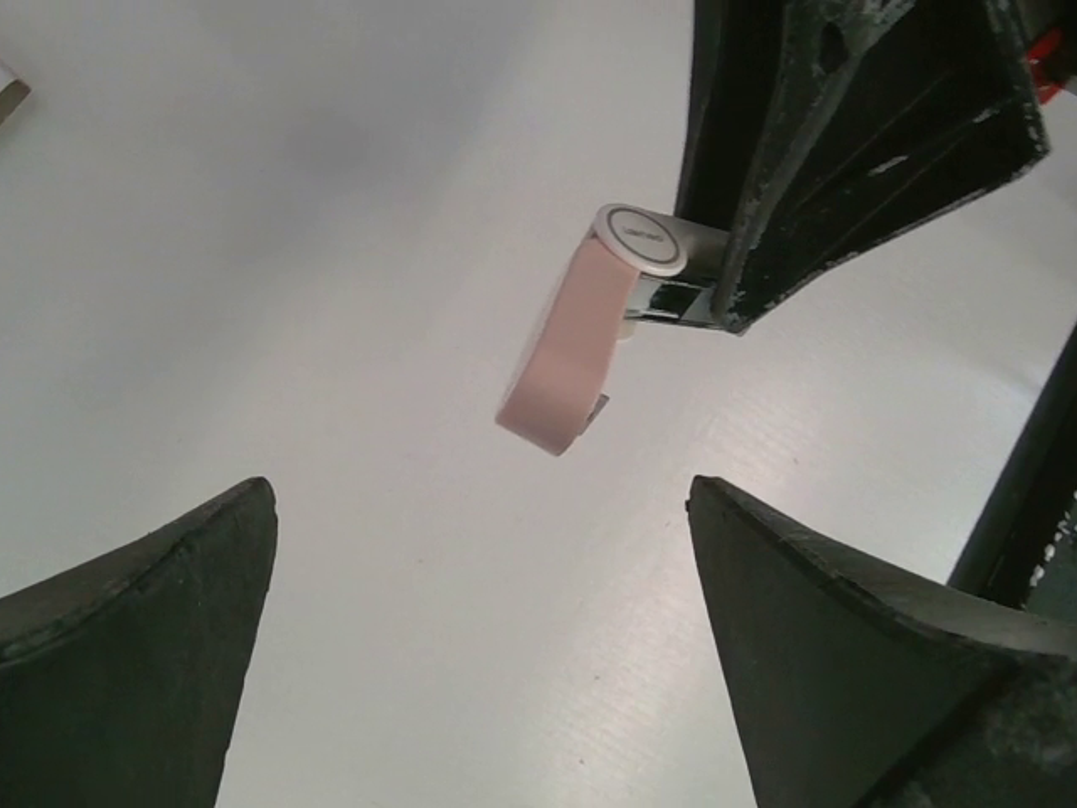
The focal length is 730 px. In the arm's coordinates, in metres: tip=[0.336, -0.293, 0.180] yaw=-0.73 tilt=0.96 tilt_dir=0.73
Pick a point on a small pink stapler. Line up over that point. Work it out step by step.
Small pink stapler: at (626, 285)
Going straight down, the gripper lands at: (430, 476)
Gap right in the image ≈ 0.036 m
Gap up in the image ≈ 0.047 m
Image right, in the arm's axes = (cos(yaw), sin(yaw)) = (cos(-0.73), sin(-0.73)) = (0.745, -0.667)
Image up, in the arm's axes = (-sin(yaw), cos(yaw)) = (0.667, 0.745)
Move = gap right × image right + gap up × image up = 0.036 × (0.745, -0.667) + 0.047 × (0.667, 0.745) = (0.058, 0.011) m
Goal = tip + move = (0.336, -0.293) + (0.058, 0.011) = (0.394, -0.282) m
Length of the move = √(0.058² + 0.011²) = 0.059 m
Lined up already (within 0.02 m)? 0.059 ≥ 0.02, so no
